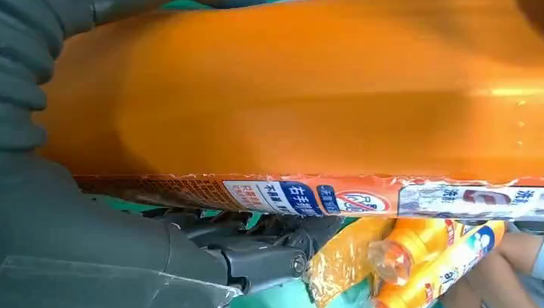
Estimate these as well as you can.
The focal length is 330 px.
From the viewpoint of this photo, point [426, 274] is 48.8 centimetres away.
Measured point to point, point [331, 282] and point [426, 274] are 16.1 centimetres apart.
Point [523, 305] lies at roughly 59.6 centimetres from the camera.
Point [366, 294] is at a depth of 52.5 centimetres.
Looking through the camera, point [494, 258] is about 62.8 centimetres away.
